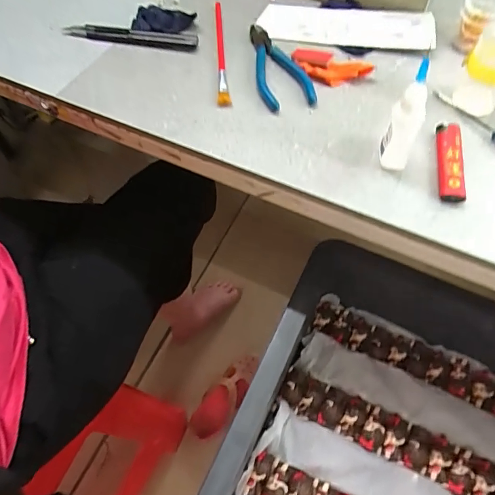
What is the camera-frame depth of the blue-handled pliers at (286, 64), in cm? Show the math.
Edges: (258, 25), (273, 113)
True size across the line of sight ≈ 8.5 cm
Apparent size = √((273 - 258)² + (113 - 25)²) = 89 px
Focal length ≈ 420 px
Distance from the camera = focal length × true size / apparent size = 420 × 8.5 / 89 = 40.1 cm
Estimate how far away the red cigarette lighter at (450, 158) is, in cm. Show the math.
Edges: (447, 123), (452, 202)
True size across the line of sight ≈ 6.3 cm
Apparent size = √((452 - 447)² + (202 - 123)²) = 79 px
Distance from the camera = focal length × true size / apparent size = 420 × 6.3 / 79 = 33.5 cm
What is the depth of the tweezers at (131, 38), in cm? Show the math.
Edges: (62, 32), (199, 42)
True size across the line of sight ≈ 14.0 cm
Apparent size = √((199 - 62)² + (42 - 32)²) = 137 px
Distance from the camera = focal length × true size / apparent size = 420 × 14.0 / 137 = 42.9 cm
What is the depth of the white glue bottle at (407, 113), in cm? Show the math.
Edges: (428, 55), (382, 167)
True size across the line of sight ≈ 8.9 cm
Apparent size = √((428 - 382)² + (167 - 55)²) = 121 px
Distance from the camera = focal length × true size / apparent size = 420 × 8.9 / 121 = 30.9 cm
